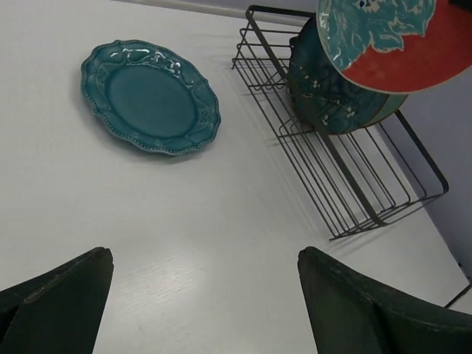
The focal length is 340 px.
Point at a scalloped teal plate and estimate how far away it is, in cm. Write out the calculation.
Location: (153, 100)
Edge pixels: (81, 65), (217, 128)
Size in pixels = sqrt((217 - 81)**2 + (128 - 65)**2) = 150 px
True size ~ 20.2 cm
Depth = focal length * true size / size in pixels = 340 * 20.2 / 150 = 45.8 cm
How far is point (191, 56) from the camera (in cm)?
58.4
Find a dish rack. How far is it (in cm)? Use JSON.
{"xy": [367, 177], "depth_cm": 68.2}
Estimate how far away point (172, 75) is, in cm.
53.1
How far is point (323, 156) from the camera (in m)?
0.64
